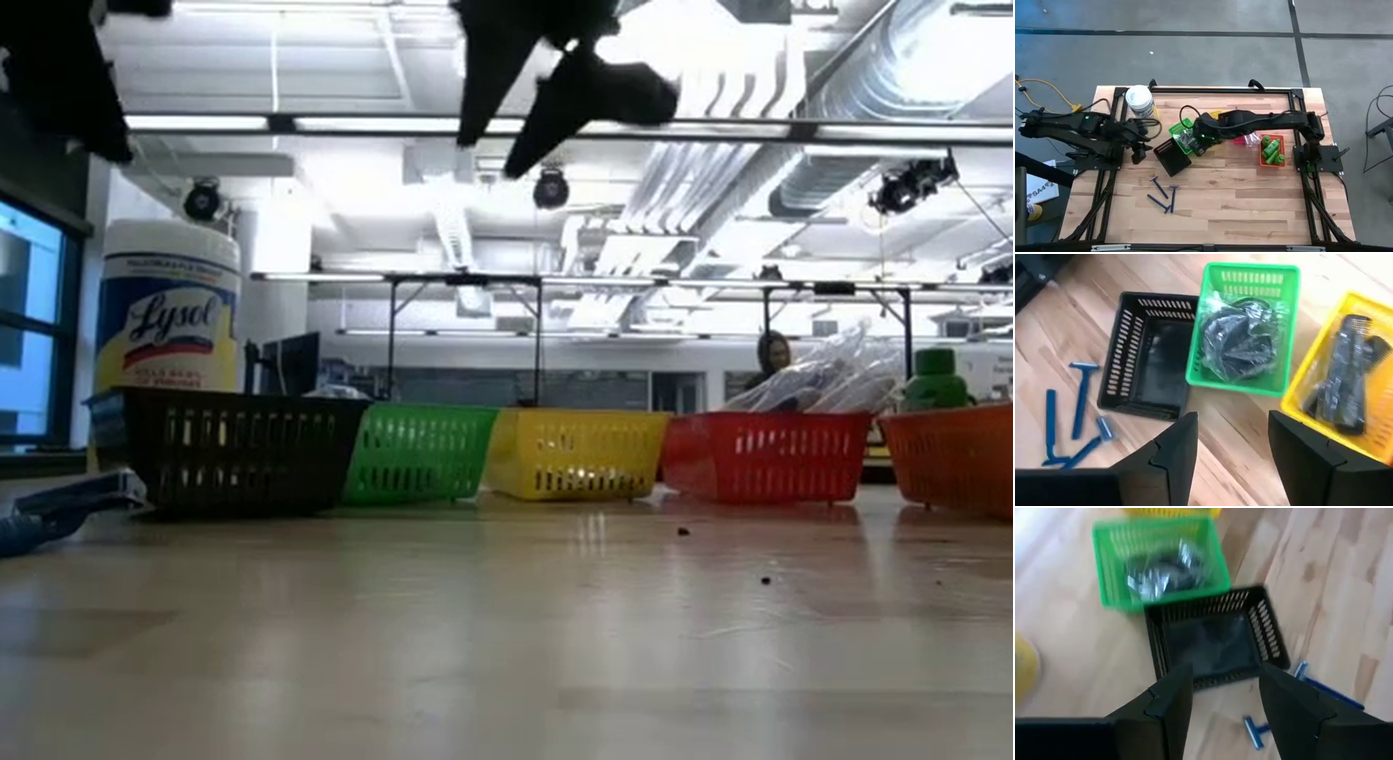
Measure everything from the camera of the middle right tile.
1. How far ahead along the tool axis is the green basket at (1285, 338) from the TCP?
~16.1 centimetres.
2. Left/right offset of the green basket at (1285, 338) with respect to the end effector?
7.0 centimetres right.
